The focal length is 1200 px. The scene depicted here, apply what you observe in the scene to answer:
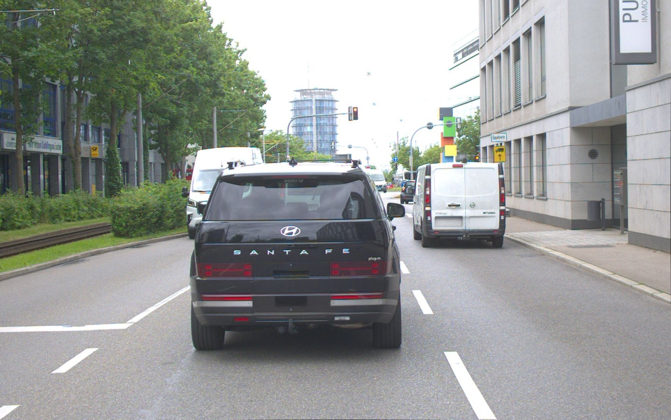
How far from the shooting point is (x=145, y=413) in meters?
8.09

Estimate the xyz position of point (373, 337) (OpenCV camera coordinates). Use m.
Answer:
(0.35, 1.14, 10.46)

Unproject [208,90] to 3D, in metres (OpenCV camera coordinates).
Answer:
(-7.51, -6.87, 72.26)

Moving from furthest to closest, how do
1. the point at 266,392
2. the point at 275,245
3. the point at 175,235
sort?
the point at 175,235 > the point at 275,245 > the point at 266,392

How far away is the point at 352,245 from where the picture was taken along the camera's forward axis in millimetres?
9636

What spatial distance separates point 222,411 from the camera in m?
8.19

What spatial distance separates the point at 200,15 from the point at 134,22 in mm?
17219

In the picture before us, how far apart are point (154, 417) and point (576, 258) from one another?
15615 millimetres

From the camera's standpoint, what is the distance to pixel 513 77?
46566mm

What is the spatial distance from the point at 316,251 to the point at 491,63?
1796 inches

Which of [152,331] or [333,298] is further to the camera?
[152,331]

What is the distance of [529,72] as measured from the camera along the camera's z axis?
41.9 meters

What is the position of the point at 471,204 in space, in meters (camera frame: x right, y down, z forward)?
(3.04, -0.04, 26.33)

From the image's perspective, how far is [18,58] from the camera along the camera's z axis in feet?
134

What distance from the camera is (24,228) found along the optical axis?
3791 centimetres

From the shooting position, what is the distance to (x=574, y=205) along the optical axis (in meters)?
33.6

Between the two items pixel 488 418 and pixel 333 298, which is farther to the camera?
pixel 333 298

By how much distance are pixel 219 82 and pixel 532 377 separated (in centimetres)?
6552

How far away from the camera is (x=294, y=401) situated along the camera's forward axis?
847 centimetres

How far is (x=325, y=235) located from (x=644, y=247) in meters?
16.8

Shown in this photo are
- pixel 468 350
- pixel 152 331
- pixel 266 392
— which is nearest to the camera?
pixel 266 392

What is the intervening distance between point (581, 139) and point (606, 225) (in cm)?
241

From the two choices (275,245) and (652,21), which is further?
(652,21)
